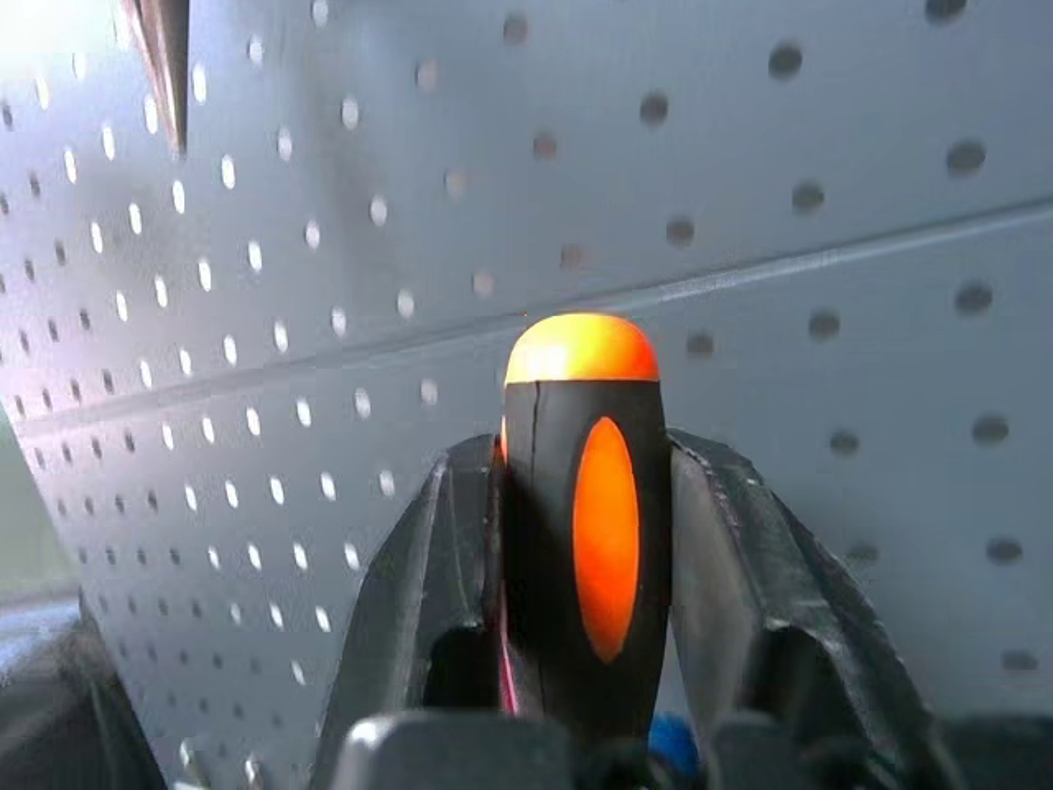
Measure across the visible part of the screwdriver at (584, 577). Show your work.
True span ≈ 5.7 cm
Edges: (583, 738), (587, 315)
Apparent span = √((587 - 583)² + (738 - 315)²) = 423 px
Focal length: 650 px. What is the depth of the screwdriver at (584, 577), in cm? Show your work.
Depth = focal length × true span / apparent span = 650 × 5.7 / 423 = 8.8 cm
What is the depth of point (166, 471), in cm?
22.3
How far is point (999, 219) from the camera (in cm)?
11.0
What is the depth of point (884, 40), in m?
0.111
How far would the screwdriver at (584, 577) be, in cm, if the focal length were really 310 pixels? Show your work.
Depth = focal length × true span / apparent span = 310 × 5.7 / 423 = 4.2 cm
